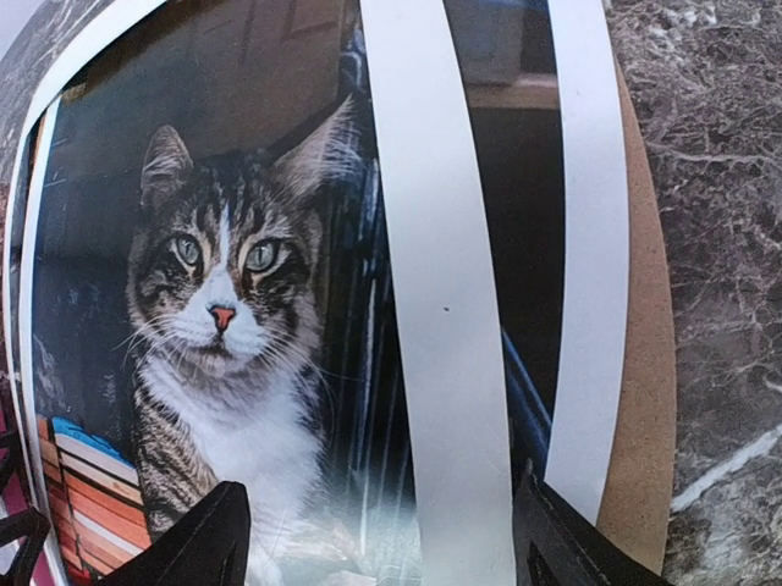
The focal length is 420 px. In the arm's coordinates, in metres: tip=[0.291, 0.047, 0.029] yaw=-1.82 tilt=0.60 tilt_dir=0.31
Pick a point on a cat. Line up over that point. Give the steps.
Cat: at (226, 316)
Going straight down, the gripper lands at: (401, 482)
Gap right in the picture ~ -0.060 m
Gap up in the picture ~ 0.047 m
Picture right, in the arm's axes = (cos(yaw), sin(yaw)) = (cos(-1.82), sin(-1.82)) = (-0.247, -0.969)
Picture up, in the arm's axes = (-sin(yaw), cos(yaw)) = (0.969, -0.247)
Move = gap right * picture right + gap up * picture up = -0.060 * (-0.247, -0.969) + 0.047 * (0.969, -0.247) = (0.060, 0.047) m
Target = tip + move = (0.291, 0.047) + (0.060, 0.047) = (0.351, 0.094) m
Distance to move = sqrt(0.060**2 + 0.047**2) = 0.076 m
Lined up before the move (within 0.02 m)? 0.076 >= 0.02, so no
